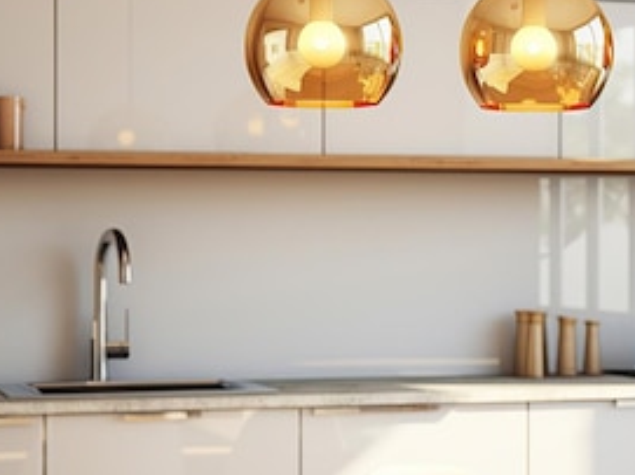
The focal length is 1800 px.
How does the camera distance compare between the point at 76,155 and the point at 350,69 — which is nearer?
the point at 350,69

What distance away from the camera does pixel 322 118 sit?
16.3 ft

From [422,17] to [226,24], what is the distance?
56 cm

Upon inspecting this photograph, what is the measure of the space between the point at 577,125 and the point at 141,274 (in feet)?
4.31

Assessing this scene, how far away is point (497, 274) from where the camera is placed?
5.40 m

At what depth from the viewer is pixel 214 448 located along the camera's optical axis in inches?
181

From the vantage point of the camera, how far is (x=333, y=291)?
5.28 metres

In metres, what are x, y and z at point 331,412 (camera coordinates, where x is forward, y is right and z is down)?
(4.70, 0.04, 0.46)

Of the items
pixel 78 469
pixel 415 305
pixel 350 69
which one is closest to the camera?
pixel 350 69

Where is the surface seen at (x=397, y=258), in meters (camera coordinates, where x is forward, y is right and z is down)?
(5.33, 0.24, 0.06)

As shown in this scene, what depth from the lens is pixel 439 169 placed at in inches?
198

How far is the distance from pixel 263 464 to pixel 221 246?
81 cm

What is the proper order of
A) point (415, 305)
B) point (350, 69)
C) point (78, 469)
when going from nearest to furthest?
point (350, 69), point (78, 469), point (415, 305)

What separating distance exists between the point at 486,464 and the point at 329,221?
911 mm

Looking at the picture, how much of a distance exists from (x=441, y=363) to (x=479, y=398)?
22.7 inches

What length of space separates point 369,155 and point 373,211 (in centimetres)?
38

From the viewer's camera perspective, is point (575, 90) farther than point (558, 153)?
No

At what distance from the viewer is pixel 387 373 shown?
5292 mm

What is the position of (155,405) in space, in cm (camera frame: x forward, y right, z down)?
(454, -40, 42)

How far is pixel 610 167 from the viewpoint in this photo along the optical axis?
16.8 feet

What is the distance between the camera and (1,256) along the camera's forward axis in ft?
16.6

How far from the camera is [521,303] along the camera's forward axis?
541cm

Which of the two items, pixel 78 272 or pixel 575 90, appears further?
pixel 78 272
